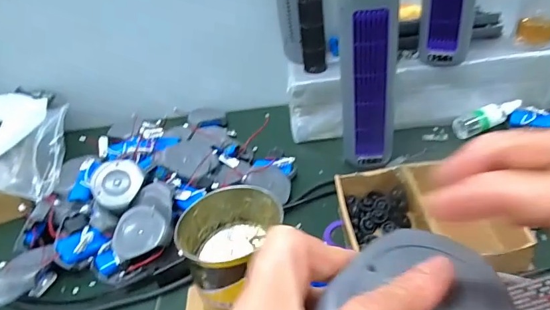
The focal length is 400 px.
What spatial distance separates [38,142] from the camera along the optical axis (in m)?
0.674

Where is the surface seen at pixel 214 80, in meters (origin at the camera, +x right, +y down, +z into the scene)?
(-0.236, -0.293, 1.580)

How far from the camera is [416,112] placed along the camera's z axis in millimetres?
763

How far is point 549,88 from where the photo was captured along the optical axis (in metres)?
0.714

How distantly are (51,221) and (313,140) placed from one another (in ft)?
1.502

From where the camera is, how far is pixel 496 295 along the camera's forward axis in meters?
0.154

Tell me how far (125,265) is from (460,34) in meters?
0.619

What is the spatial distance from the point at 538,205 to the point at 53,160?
72.3cm

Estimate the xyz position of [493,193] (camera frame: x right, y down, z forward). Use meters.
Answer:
(0.067, 0.012, 0.119)

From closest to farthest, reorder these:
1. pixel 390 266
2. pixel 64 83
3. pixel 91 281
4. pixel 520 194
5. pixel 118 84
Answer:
pixel 520 194 → pixel 390 266 → pixel 91 281 → pixel 64 83 → pixel 118 84

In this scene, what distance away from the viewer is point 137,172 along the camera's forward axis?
1.971 feet

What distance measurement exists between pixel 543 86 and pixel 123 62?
46.65 inches

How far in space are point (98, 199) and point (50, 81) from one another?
0.734 metres

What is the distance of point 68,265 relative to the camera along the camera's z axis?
0.556 metres

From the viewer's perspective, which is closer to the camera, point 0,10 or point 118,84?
point 0,10

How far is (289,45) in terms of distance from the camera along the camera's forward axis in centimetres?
76.5

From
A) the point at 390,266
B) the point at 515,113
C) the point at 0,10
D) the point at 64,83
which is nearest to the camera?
the point at 390,266

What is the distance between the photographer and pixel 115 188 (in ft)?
1.949

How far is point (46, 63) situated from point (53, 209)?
673 millimetres

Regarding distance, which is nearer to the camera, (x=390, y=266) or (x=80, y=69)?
(x=390, y=266)

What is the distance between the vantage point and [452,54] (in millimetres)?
657

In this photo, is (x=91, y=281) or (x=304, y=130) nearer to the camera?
(x=91, y=281)

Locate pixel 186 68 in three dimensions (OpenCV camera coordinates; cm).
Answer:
(-32.8, -32.3, 150.6)
